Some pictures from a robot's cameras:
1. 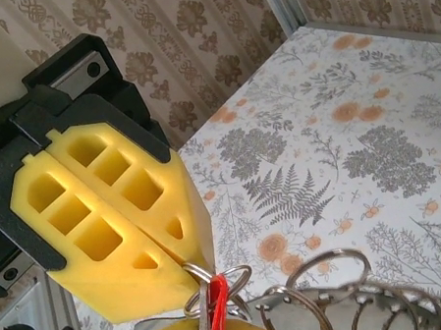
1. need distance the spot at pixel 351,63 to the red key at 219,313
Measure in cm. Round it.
65 cm or so.
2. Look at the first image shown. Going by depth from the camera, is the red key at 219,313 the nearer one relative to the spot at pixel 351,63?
yes
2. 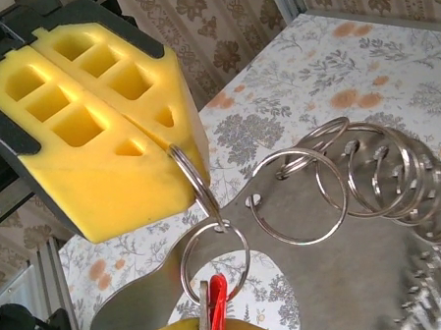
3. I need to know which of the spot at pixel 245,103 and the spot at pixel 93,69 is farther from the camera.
That would be the spot at pixel 245,103.
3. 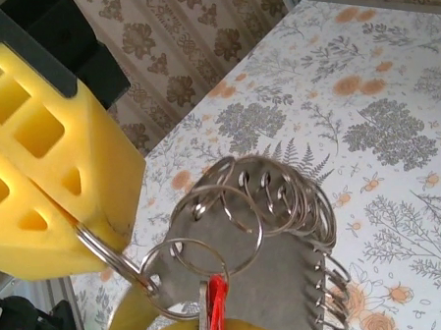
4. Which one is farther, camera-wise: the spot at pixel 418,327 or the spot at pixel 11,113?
The spot at pixel 418,327, by depth.
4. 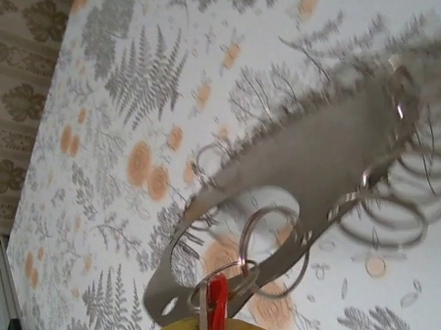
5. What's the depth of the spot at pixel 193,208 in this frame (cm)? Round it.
The camera is 26 cm from the spot at pixel 193,208.
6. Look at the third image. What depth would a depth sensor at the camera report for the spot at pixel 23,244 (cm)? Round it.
I'd say 8 cm.
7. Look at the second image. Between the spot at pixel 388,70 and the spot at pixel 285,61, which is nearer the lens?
Closer: the spot at pixel 388,70
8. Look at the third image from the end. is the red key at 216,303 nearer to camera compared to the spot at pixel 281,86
yes
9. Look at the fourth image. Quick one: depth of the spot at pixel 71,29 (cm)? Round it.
About 57 cm.
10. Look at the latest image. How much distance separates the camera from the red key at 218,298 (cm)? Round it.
Around 8 cm.
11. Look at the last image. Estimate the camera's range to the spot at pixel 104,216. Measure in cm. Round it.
38 cm or so.
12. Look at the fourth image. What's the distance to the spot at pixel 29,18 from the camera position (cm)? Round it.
62 cm, roughly.
